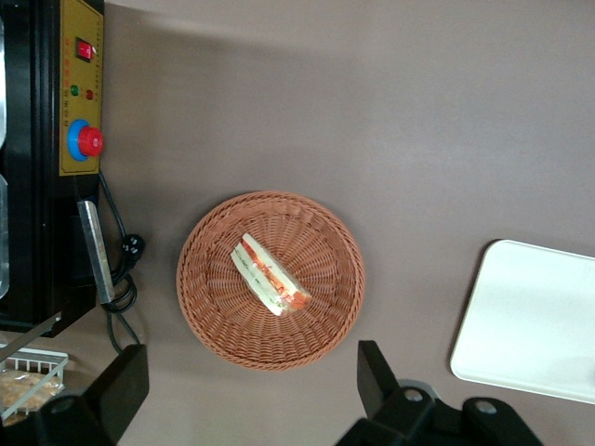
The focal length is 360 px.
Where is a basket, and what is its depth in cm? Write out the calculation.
Position in the image: (208, 307)
Endpoints: (177, 271), (364, 290)
Apparent size = √((364 - 177)² + (290 - 271)²) = 188 px
True size ≈ 29.4 cm
Depth = focal length · true size / apparent size = 360 · 29.4 / 188 = 56.3 cm
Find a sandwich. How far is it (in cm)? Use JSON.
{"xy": [267, 274], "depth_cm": 52.2}
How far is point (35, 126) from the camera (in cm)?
43.8
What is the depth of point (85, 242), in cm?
53.5
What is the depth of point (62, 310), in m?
0.518
